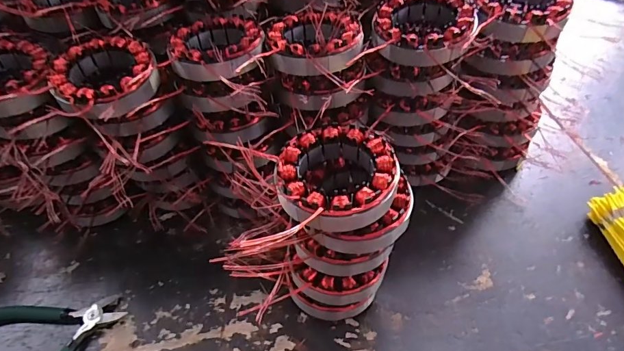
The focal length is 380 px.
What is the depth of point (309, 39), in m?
0.336
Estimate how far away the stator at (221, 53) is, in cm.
34.8
